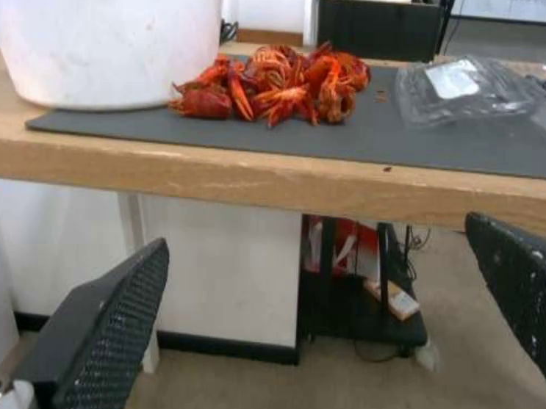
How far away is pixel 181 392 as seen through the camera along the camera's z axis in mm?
1069

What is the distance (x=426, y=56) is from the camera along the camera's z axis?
0.676 m

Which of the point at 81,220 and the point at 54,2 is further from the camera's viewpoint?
the point at 81,220

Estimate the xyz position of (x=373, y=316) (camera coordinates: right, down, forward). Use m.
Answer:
(0.348, 0.289, 1.223)

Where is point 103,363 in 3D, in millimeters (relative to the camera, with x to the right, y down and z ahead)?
(-38, 27, 82)

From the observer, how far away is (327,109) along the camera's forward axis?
0.994 ft

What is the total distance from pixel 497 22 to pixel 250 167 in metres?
2.867

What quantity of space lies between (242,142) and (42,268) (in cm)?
117.2

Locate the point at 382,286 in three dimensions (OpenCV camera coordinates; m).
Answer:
(0.366, 0.204, 1.182)

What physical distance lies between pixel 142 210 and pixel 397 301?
86.6cm

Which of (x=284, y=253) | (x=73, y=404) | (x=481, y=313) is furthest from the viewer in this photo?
(x=481, y=313)

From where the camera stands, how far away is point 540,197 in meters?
0.213

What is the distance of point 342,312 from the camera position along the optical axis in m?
1.230

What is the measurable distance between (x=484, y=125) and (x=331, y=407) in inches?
34.59

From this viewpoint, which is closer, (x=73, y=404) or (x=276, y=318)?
(x=73, y=404)

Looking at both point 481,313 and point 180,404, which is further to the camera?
point 481,313

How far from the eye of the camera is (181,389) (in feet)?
3.533

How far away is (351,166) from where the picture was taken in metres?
0.238

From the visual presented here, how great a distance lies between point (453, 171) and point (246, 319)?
3.128 ft

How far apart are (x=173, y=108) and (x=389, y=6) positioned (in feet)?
1.620

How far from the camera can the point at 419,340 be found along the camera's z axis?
3.787ft

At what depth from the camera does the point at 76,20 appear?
0.268 metres

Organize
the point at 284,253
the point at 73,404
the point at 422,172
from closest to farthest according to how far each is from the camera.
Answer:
the point at 73,404
the point at 422,172
the point at 284,253
